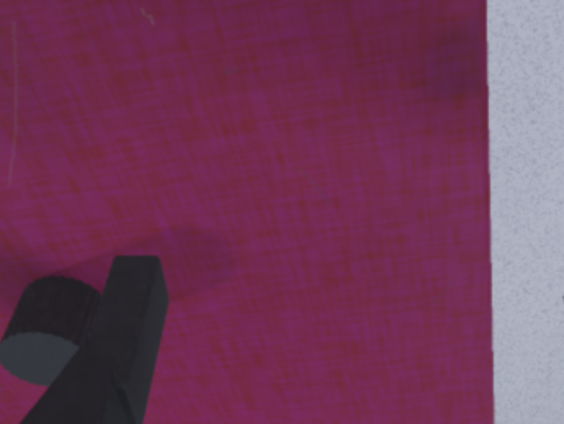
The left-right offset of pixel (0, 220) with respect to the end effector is 0.084 m to the left.
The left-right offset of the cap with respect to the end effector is 0.073 m to the left.
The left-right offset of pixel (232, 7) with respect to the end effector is 0.025 m to the left.
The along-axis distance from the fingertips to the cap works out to 0.011 m.
